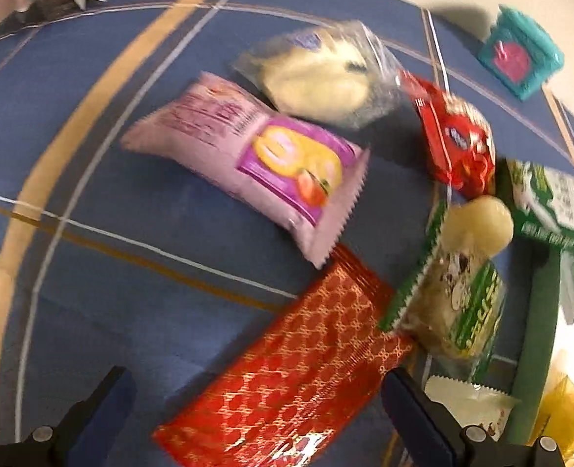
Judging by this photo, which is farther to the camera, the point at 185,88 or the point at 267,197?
the point at 185,88

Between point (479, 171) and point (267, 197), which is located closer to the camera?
point (267, 197)

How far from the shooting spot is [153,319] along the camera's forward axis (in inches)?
4.69

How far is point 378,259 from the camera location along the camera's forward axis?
14.4 cm

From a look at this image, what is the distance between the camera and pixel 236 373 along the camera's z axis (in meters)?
0.109

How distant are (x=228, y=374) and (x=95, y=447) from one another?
6.2cm

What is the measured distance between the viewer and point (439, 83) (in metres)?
0.204

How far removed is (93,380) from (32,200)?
0.112m

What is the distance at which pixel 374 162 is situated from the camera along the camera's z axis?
0.539 feet

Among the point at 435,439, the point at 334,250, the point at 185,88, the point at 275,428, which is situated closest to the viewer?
the point at 435,439

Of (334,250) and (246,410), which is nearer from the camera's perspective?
(246,410)

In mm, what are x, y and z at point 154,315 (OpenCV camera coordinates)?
(-58, 35, 120)

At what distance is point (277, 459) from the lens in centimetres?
9.9

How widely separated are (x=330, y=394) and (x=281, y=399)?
0.81 inches

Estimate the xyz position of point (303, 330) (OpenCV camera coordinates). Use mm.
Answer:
(7, 39, 118)

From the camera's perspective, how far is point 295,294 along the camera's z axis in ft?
0.433

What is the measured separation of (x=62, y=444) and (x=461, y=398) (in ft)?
0.495

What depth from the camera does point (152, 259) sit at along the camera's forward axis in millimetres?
129

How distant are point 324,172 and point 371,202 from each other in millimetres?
43

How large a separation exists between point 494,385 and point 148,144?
220mm

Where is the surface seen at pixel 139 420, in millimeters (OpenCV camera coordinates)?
(-64, 80, 101)

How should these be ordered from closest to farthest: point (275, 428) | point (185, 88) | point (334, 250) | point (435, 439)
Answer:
1. point (435, 439)
2. point (275, 428)
3. point (334, 250)
4. point (185, 88)

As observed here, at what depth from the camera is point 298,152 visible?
0.395 ft
